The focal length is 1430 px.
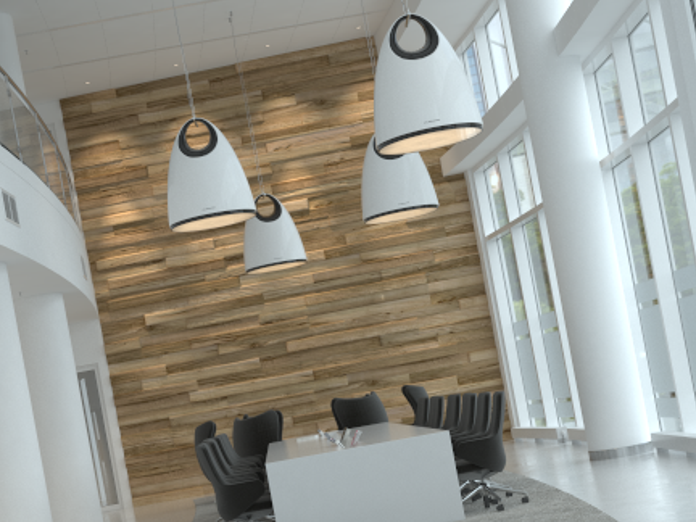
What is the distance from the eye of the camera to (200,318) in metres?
22.8

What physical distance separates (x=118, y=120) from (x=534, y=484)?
38.6 feet

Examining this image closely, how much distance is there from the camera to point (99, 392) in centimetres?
2280

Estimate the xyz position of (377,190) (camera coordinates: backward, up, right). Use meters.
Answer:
(-16.45, 0.78, 0.32)

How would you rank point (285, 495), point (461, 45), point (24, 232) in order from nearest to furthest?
point (285, 495) < point (24, 232) < point (461, 45)

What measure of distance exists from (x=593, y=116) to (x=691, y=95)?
10251mm

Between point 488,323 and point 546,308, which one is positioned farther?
point 488,323

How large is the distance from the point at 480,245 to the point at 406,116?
11364 mm

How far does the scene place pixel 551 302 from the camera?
2027 cm

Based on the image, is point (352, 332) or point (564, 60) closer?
point (564, 60)

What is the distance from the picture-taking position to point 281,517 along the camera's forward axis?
37.4 feet

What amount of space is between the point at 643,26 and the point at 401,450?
527 cm

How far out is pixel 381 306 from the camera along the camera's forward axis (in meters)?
22.9

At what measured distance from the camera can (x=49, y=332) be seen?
17619 millimetres

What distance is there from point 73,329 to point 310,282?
389cm

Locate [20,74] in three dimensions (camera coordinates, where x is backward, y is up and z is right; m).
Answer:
(-18.14, 2.36, -4.16)

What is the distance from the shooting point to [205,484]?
74.1 ft

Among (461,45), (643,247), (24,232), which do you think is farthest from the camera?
(461,45)

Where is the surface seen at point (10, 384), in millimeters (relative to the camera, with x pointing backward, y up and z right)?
(-13821, -1204, -3324)

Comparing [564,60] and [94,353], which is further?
[94,353]

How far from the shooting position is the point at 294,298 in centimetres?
2288

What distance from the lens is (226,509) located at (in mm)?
11591

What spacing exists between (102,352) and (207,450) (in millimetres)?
11526
